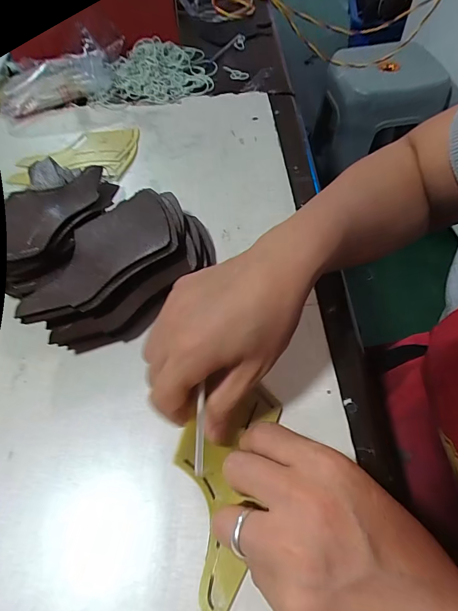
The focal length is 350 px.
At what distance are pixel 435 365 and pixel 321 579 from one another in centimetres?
15.0

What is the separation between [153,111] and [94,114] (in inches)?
3.36

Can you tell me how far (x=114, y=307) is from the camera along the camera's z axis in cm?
29.5

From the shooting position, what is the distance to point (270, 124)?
1.519 feet

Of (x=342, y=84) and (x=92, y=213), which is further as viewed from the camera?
(x=342, y=84)

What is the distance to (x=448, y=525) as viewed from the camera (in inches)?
10.66

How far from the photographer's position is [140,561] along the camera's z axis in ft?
0.72

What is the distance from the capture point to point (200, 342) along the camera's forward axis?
0.20 m

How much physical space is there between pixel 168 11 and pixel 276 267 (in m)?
0.61

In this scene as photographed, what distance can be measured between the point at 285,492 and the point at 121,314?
7.45 inches

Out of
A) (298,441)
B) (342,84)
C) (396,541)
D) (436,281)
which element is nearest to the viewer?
(396,541)

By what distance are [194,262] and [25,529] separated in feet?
0.75

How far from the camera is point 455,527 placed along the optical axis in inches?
10.55

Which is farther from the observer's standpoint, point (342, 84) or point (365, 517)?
point (342, 84)

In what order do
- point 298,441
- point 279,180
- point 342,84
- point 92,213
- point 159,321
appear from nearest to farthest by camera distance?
1. point 298,441
2. point 159,321
3. point 92,213
4. point 279,180
5. point 342,84

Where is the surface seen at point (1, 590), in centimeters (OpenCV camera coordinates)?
(-14.0, 17.5, 21.7)

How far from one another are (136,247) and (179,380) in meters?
0.14

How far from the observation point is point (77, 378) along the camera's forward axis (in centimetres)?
29.0

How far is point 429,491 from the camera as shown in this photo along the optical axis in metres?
0.29

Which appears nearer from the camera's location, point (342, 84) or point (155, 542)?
point (155, 542)

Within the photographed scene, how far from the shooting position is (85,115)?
0.50 metres

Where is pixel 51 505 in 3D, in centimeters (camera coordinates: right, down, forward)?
(-12.1, 13.7, 24.1)

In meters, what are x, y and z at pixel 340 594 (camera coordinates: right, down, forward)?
(0.047, 0.121, 0.148)
